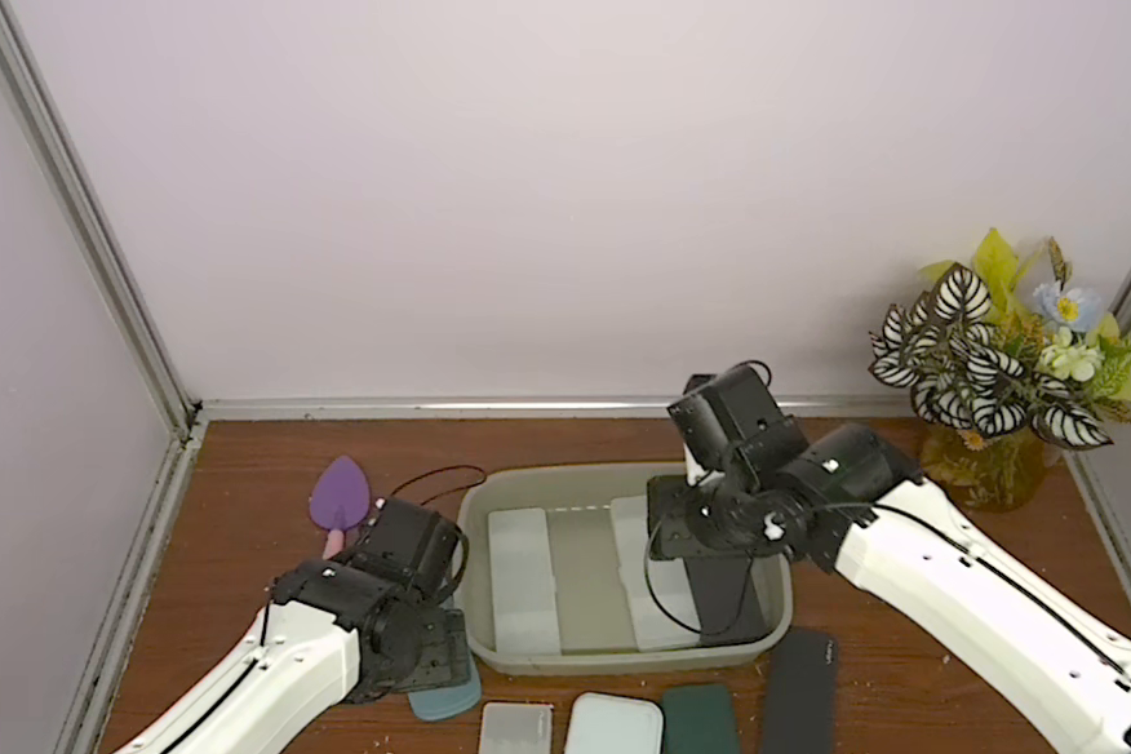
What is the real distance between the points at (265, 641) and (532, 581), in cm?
49.5
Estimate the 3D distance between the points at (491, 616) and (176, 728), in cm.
53.2
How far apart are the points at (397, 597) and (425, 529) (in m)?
0.069
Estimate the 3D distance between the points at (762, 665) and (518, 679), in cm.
25.7
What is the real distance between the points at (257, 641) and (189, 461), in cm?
74.3
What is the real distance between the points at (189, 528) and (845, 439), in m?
0.854
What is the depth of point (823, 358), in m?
1.236
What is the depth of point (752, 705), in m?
0.961
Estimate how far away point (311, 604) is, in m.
0.596
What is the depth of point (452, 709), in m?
0.959
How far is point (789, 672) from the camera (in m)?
0.980
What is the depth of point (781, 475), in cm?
56.6
